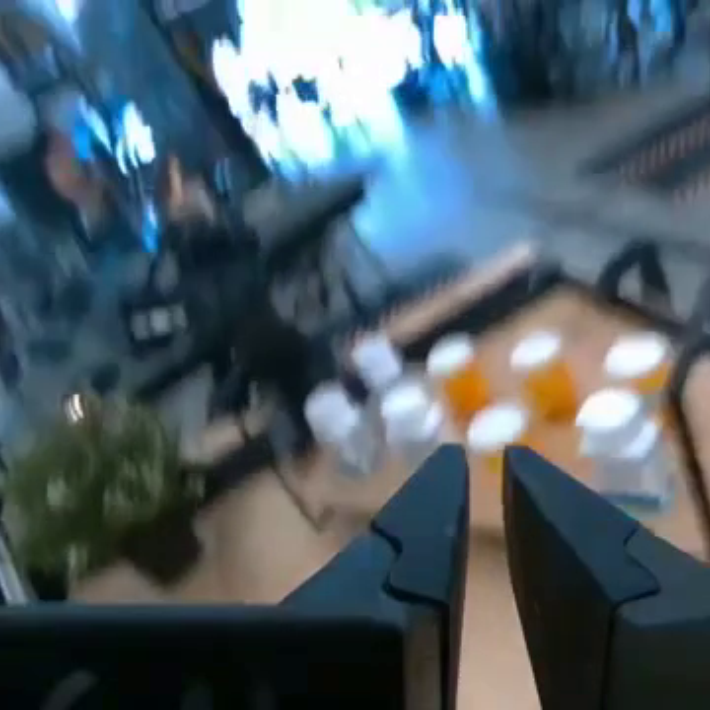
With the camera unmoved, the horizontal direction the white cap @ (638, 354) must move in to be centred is left.
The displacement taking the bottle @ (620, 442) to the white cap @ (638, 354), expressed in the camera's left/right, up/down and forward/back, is 3 cm right, 6 cm up and 7 cm forward.
